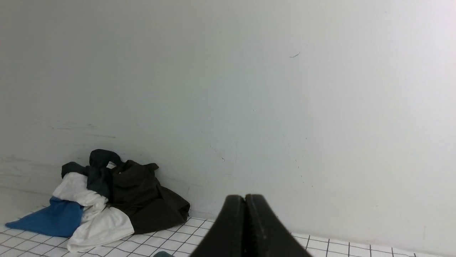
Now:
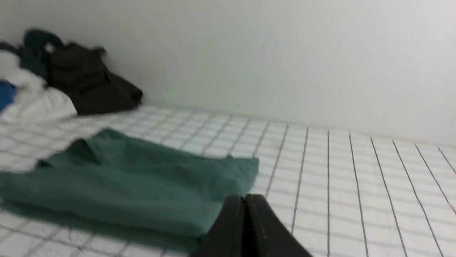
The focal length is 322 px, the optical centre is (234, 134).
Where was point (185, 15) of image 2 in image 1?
[228, 141]
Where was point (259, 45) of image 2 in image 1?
[295, 165]
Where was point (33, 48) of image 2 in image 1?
[97, 168]
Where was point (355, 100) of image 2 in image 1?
[394, 215]
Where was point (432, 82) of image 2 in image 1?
out of view
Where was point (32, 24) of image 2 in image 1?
[97, 145]
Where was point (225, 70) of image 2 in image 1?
[265, 186]
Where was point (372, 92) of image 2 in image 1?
[410, 208]
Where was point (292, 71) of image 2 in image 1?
[328, 188]
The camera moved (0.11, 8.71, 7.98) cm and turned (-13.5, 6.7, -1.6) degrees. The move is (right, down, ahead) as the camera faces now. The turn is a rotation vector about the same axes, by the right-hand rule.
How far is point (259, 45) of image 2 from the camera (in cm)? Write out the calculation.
Match in image 1: (295, 165)
Lens distortion: small
With the camera's turn undone = (295, 165) rotated by (13.5, -6.7, 1.6) degrees = (257, 90)
Shift in y = 90 − 45 = 45 px
Pixels from centre = 90 − 134 = -44 px
Depth = (focal length × move down − pixels from centre × move ahead) / shift = (322 × 8.71 − (-44) × 7.98) / 45 = (2804.62 − (-351.12)) / 45 = 3155.74 / 45 = 70.1 cm
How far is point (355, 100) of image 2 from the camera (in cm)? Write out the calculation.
Match in image 1: (394, 215)
Lens distortion: small
With the camera's turn undone = (394, 215) rotated by (13.5, -6.7, 1.6) degrees = (344, 139)
Shift in y = 139 − 100 = 39 px
Pixels from centre = 139 − 134 = 5 px
Depth = (focal length × move down − pixels from centre × move ahead) / shift = (322 × 8.71 − 5 × 7.98) / 39 = (2804.62 − 39.9) / 39 = 2764.72 / 39 = 70.9 cm
